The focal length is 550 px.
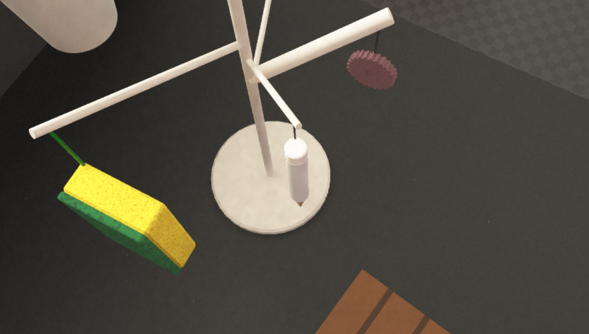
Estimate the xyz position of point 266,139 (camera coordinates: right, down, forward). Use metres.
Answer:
(-0.029, -0.030, 0.589)

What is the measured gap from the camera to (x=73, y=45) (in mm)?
424

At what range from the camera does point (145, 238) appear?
1.188ft

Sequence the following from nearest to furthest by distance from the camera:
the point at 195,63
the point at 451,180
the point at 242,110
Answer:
the point at 195,63, the point at 451,180, the point at 242,110

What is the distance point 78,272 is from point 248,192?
224 millimetres

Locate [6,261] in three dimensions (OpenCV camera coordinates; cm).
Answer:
(-35.0, 11.4, 67.1)

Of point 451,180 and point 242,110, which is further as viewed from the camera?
point 242,110

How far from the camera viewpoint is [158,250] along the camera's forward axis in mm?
393

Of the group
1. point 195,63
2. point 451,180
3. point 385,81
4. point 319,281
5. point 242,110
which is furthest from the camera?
point 242,110

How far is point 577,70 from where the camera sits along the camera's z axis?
1.64 m

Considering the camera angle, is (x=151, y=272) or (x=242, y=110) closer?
(x=151, y=272)

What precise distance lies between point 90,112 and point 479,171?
0.50 meters

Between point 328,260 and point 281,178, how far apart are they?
0.377 feet

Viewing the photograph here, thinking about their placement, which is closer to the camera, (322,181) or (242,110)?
(322,181)

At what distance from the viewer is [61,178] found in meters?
0.71

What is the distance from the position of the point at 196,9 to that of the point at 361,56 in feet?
1.33

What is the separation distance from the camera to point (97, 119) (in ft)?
2.43

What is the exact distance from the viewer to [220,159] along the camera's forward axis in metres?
0.70

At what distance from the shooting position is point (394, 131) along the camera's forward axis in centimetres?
71.8

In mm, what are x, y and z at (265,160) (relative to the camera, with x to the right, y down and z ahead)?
(-33, -7, 638)

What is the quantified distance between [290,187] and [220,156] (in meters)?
0.25

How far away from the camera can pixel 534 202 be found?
0.68 meters

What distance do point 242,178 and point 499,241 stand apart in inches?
12.54
